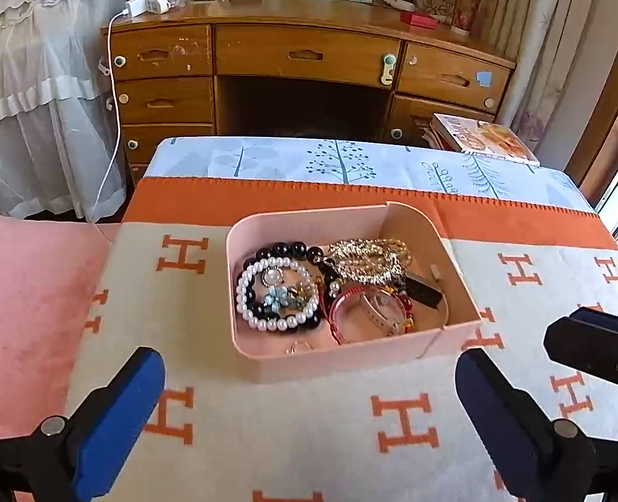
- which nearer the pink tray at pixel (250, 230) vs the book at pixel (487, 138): the pink tray
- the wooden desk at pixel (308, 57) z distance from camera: 83.9 centimetres
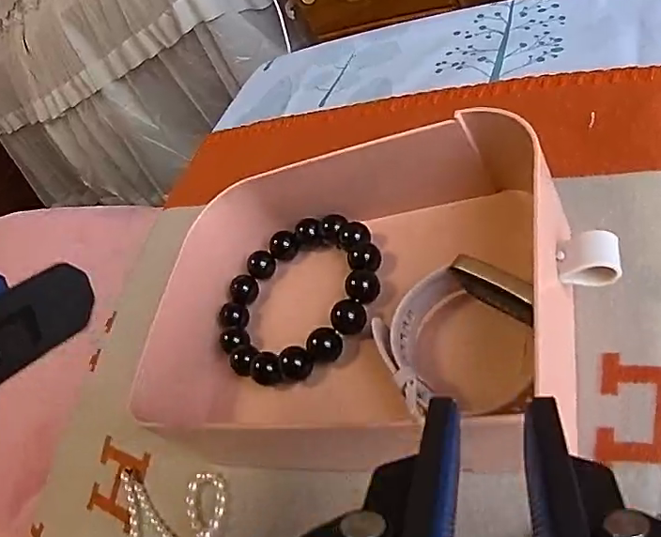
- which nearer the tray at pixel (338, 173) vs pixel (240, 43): the tray at pixel (338, 173)
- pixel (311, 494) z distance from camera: 21.5 centimetres
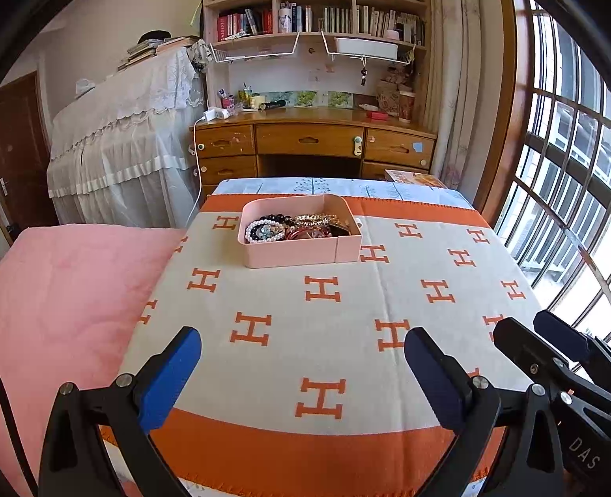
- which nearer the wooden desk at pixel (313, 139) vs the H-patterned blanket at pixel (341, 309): the H-patterned blanket
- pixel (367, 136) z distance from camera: 97.2 centimetres
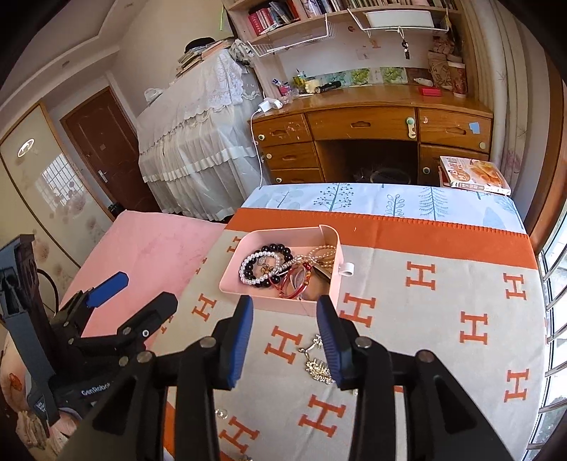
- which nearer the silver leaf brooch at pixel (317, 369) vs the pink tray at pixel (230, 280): the silver leaf brooch
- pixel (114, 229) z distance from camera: 133.3 centimetres
